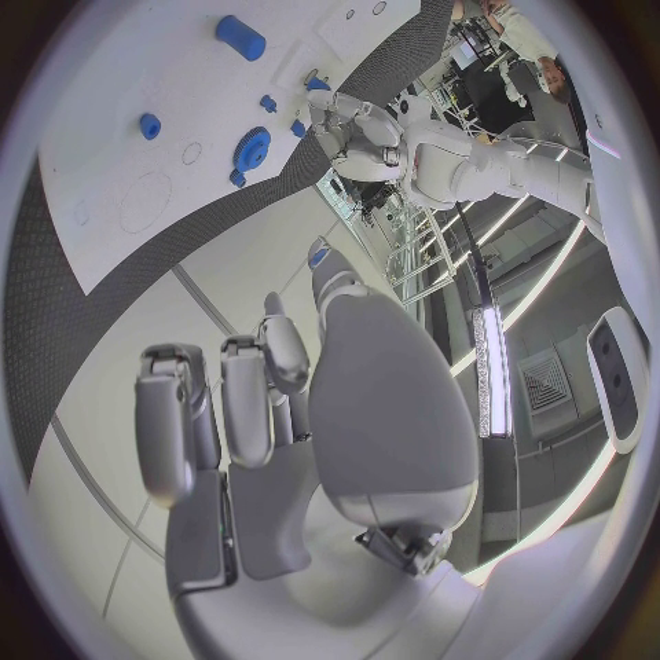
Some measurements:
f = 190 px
in the picture how much farther away the surface at 271,248 is than the surface at 249,168
Answer in inches. Leave out the unit.

36.8

How far is the surface at 315,158 from where the picture was taken? Answer in inches. Leave out the unit.

18.6

what is distance between the surface at 249,168 and the surface at 359,189
Answer in inches. Leave out the unit.

81.0

What's the range from the camera to the surface at 359,189? Answer in inches. Leave out the unit.

74.2

Camera distance of the surface at 270,263? Answer in inches. Leave out the unit.

46.3

